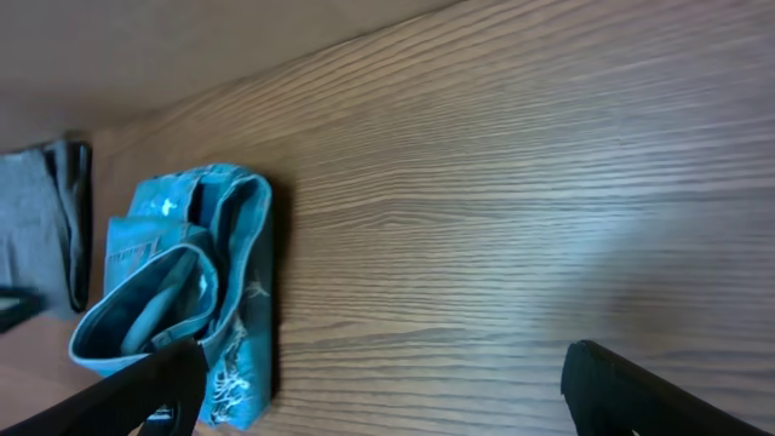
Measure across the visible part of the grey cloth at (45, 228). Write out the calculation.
True size ≈ 22.8 cm
Edges: (45, 145), (45, 302)
Apparent size = 302 - 145 = 157 px
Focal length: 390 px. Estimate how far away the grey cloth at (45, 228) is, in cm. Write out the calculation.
Distance = focal length * true size / apparent size = 390 * 22.8 / 157 = 56.6 cm
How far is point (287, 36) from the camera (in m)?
0.357
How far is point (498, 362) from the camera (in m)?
0.273
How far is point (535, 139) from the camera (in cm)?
27.3
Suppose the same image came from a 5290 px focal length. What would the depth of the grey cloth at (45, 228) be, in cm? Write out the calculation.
Distance = focal length * true size / apparent size = 5290 * 22.8 / 157 = 768.2 cm
